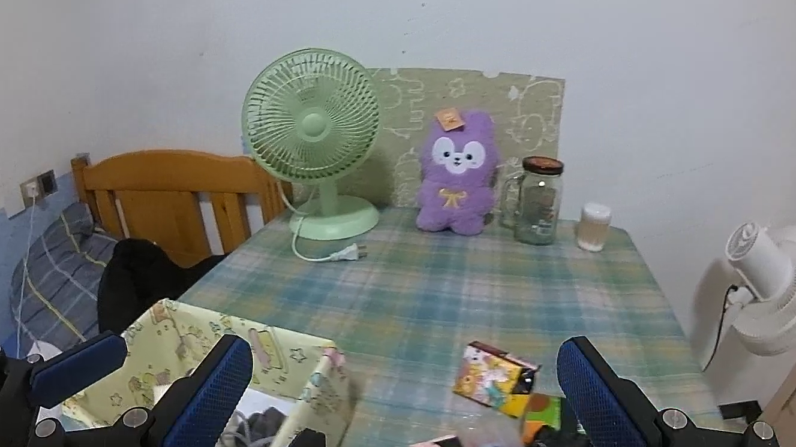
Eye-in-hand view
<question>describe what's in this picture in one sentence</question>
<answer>a table with a plaid cover holds a green fan, a purple plush toy, a glass jar, a small cup, some colourful packs and an open patterned box, with dark gripper parts in the foreground, a wooden headboard on the left and a white fan on the right.</answer>
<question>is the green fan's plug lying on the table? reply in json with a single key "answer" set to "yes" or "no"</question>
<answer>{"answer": "yes"}</answer>
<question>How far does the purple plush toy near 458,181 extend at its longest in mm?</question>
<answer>Somewhere around 200 mm.</answer>
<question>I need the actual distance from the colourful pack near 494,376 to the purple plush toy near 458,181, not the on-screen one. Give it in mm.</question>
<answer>Straight line: 375 mm.</answer>
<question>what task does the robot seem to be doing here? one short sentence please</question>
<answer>it seems to be handling or sorting the small items at the near side of the table, though the exact task isn't clear.</answer>
